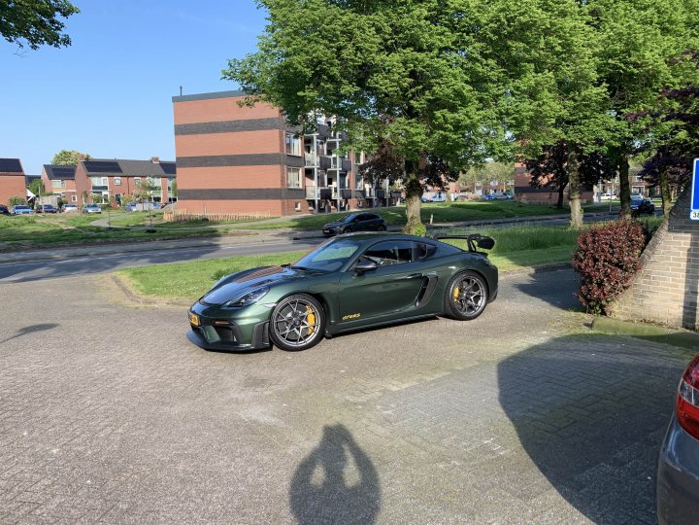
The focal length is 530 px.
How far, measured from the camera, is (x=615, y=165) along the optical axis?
1151 inches

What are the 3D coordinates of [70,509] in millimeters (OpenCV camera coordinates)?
(-1652, 1462, 3129)

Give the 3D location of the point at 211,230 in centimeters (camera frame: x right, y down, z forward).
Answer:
(-912, -208, 3488)

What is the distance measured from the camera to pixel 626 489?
3.22m

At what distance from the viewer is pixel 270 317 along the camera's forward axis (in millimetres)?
6176

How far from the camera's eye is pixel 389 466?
3596 millimetres

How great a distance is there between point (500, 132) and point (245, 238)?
1840cm

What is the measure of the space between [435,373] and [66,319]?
6.40 meters

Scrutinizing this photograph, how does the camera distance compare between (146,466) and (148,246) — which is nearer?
(146,466)

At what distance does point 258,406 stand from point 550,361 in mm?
3186

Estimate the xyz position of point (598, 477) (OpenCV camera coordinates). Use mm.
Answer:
(1584, 1368, 3363)

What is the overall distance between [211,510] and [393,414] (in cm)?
181

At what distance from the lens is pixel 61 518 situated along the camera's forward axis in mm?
3039

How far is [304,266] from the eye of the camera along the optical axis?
7312 millimetres

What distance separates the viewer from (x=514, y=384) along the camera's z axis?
5.09 meters

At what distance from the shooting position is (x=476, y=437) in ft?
13.1

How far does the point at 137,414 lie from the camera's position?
458 centimetres

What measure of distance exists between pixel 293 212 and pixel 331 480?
48807mm

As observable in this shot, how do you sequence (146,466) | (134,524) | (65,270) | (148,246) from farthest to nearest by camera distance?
(148,246)
(65,270)
(146,466)
(134,524)

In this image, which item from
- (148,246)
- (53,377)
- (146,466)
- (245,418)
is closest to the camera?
(146,466)

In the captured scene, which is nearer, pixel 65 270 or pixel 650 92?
pixel 65 270

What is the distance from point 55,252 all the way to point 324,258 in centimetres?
2013

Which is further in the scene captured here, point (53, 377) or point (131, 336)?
point (131, 336)
